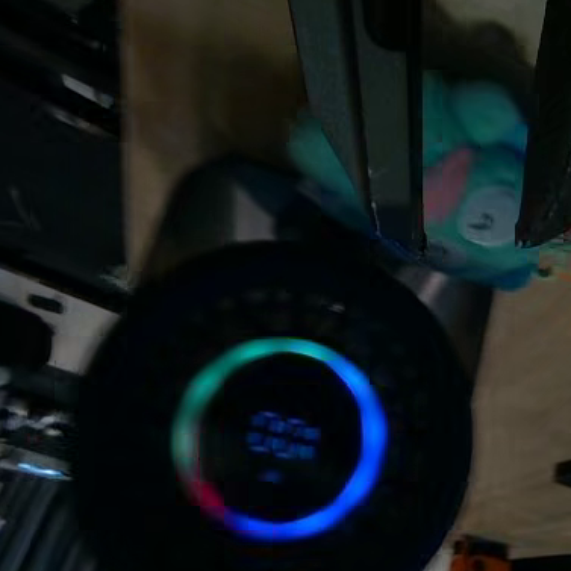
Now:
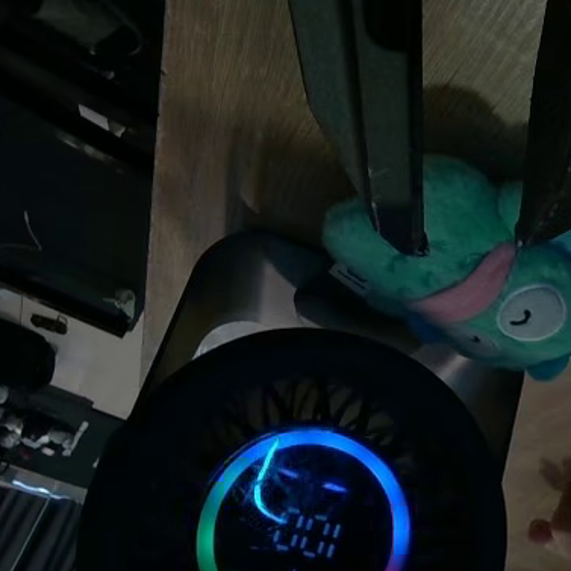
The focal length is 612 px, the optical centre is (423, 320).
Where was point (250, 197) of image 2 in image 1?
[221, 120]
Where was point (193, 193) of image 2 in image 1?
[166, 119]
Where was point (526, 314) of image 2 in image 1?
[487, 218]
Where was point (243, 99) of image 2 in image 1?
[205, 12]
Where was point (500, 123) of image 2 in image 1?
[455, 27]
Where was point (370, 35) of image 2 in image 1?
on the gripper
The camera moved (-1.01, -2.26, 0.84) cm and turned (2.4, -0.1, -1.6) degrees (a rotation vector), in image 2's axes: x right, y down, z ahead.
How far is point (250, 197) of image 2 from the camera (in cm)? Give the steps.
In image 1: (221, 120)
Lens distortion: small
Corrected for the turn = (221, 120) rotated by (-2.4, 0.1, 1.6) degrees = (230, 143)
Shift in y = 143 - 197 = -54 px
Pixels from centre = 143 - 320 = -177 px
Depth = (focal length * move down - pixels from centre * move ahead) / shift = (612 * (-2.26) - (-177) * 0.84) / (-54) = (-1383.12 - (-148.68)) / (-54) = -1234.44 / (-54) = 22.9 cm
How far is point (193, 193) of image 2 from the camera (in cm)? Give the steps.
In image 1: (166, 119)
Lens distortion: small
Corrected for the turn = (166, 119) rotated by (-2.4, 0.1, 1.6) degrees = (176, 140)
Shift in y = 140 - 193 = -53 px
Pixels from centre = 140 - 320 = -180 px
Depth = (focal length * move down - pixels from centre * move ahead) / shift = (612 * (-2.26) - (-180) * 0.84) / (-53) = (-1383.12 - (-151.2)) / (-53) = -1231.92 / (-53) = 23.2 cm
